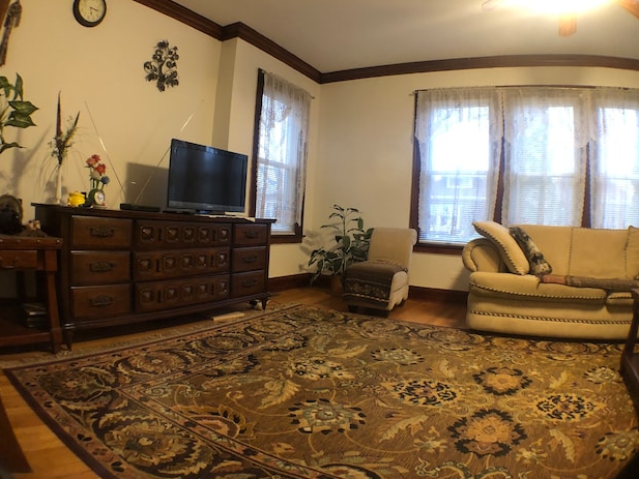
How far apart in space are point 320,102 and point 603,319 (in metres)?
4.01

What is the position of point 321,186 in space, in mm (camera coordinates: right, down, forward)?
(27, -711, 5288)

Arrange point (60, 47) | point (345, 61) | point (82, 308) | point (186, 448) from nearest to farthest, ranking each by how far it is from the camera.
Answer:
1. point (186, 448)
2. point (82, 308)
3. point (60, 47)
4. point (345, 61)

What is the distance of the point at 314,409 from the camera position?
1764 millimetres

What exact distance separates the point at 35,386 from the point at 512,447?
82.0 inches

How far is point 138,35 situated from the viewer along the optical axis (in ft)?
10.8

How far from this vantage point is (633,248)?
3.44 metres

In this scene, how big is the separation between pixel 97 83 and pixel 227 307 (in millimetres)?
2128

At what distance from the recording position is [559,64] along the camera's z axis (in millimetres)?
4219

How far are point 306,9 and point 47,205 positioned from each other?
270 centimetres

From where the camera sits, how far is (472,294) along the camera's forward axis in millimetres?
3218

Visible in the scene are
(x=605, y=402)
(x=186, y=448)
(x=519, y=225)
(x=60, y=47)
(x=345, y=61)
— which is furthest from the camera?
(x=345, y=61)

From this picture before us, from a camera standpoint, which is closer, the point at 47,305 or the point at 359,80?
the point at 47,305

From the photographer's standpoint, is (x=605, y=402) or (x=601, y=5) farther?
(x=601, y=5)

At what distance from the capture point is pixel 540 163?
14.0ft

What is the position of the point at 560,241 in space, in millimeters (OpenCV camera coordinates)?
(2235, 20, 3620)

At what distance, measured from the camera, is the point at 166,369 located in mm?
2114

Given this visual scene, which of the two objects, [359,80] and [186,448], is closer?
[186,448]

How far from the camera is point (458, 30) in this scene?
3819 mm

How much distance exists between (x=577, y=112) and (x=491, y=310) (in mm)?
2617

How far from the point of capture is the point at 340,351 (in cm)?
258

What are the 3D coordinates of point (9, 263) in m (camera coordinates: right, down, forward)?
(-1.65, 0.13, 2.09)

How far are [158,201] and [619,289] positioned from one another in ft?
12.5
